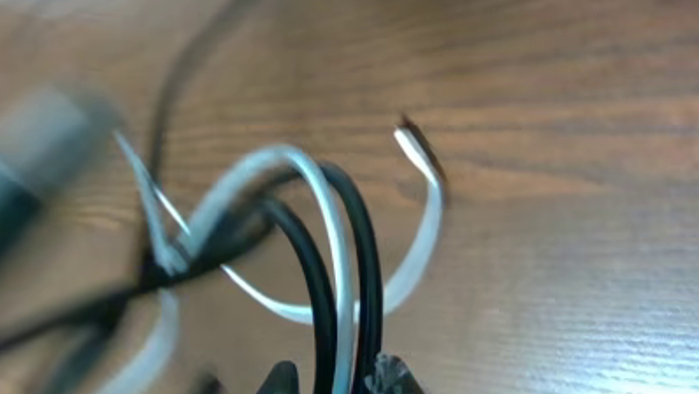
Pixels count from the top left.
Does point (285, 268) lie beyond 60 centimeters of the camera?
(A) Yes
(B) No
B
Which of point (215, 312) and point (27, 51) is at the greater distance from the camera?
(A) point (27, 51)
(B) point (215, 312)
A
I want to know how far point (271, 108) is from point (285, 268).
(A) 21.2 centimeters
(B) 10.2 centimeters
B
Please report the distance between the lens and point (109, 83).
(A) 49.8 centimeters
(B) 143.6 centimeters
(C) 70.8 centimeters
(D) 100.8 centimeters
A
Please report the distance between the lens and point (596, 80).
(A) 43.5 centimeters
(B) 23.5 centimeters
(C) 80.6 centimeters
(D) 149.1 centimeters
B
What's the camera's distance to point (176, 197)?
(A) 218.5 centimeters
(B) 43.7 centimeters
(C) 127.8 centimeters
(D) 74.7 centimeters
B
Please compute the straight-line distance between point (27, 51) and point (176, 197).
(A) 47.6 centimeters
(B) 32.7 centimeters
(C) 22.5 centimeters
B
Need depth of point (271, 108) from the camera.
(A) 53.0 centimeters
(B) 36.2 centimeters
B
